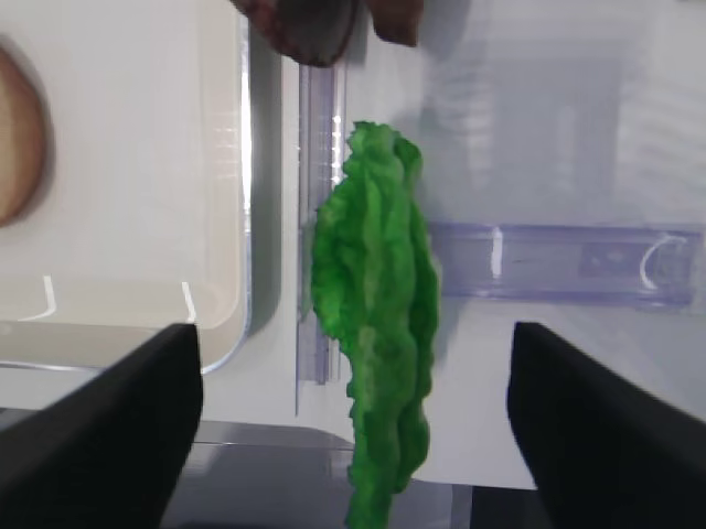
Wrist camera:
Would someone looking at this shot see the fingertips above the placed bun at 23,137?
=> no
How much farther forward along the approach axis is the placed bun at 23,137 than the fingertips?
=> 11.8 centimetres
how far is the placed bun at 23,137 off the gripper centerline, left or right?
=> 13.4 centimetres left
